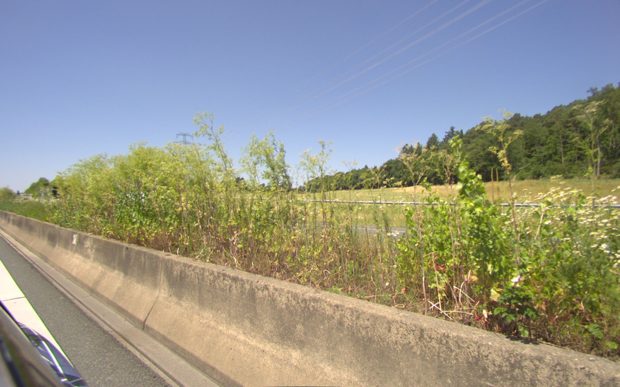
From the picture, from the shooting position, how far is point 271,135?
171 inches

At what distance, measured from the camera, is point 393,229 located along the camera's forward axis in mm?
3332

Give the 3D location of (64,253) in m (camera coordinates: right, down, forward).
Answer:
(-5.26, 1.29, 7.04)

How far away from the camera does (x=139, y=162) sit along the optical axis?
6459 millimetres

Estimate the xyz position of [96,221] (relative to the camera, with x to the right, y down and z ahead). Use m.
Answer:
(-4.17, 0.57, 6.43)

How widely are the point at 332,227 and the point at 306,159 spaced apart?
0.80 m

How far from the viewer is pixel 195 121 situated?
391 centimetres

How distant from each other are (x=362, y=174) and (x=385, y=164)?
0.74 ft

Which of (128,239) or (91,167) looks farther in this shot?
(91,167)

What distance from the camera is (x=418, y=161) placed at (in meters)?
1.99

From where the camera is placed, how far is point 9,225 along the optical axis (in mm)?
14872

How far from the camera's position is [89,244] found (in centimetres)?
589

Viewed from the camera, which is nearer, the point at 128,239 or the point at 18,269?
the point at 128,239

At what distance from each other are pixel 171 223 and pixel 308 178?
199 cm

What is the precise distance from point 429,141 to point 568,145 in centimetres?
10029

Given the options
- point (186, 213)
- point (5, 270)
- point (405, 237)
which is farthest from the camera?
point (405, 237)

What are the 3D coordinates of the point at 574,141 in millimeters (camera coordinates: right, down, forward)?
(65277, -12117, 77950)

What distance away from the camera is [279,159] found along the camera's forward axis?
4406 mm

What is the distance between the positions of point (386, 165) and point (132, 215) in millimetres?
4114

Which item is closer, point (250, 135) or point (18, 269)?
point (250, 135)

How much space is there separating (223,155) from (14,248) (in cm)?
1096

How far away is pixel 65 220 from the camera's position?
780cm

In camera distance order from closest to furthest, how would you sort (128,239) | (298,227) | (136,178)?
(298,227)
(128,239)
(136,178)
